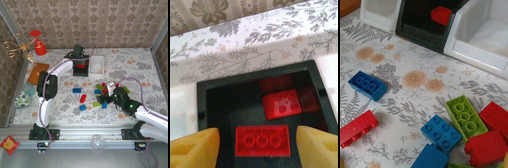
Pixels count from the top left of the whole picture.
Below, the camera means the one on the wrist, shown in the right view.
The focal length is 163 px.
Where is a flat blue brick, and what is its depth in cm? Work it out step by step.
Pixel: (441, 132)
Edge pixels: (427, 121), (455, 145)
Apparent span = sqrt((455 - 427)**2 + (145 - 121)**2) = 37 px
Actual span ~ 4.8 cm
Distance = focal length * actual span / apparent span = 163 * 4.8 / 37 = 21.1 cm
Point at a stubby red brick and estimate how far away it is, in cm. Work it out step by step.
Pixel: (487, 148)
Edge pixels: (481, 134), (492, 163)
Apparent span = sqrt((492 - 481)**2 + (163 - 134)**2) = 31 px
Actual span ~ 3.4 cm
Distance = focal length * actual span / apparent span = 163 * 3.4 / 31 = 17.9 cm
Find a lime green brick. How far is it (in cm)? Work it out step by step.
Pixel: (466, 117)
Edge pixels: (453, 124), (475, 111)
Apparent span = sqrt((475 - 453)**2 + (124 - 111)**2) = 26 px
Actual span ~ 3.5 cm
Distance = focal length * actual span / apparent span = 163 * 3.5 / 26 = 21.9 cm
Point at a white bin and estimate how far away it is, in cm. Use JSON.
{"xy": [381, 16], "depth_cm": 36.0}
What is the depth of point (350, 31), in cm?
42.4
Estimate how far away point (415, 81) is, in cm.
29.7
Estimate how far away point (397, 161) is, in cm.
22.2
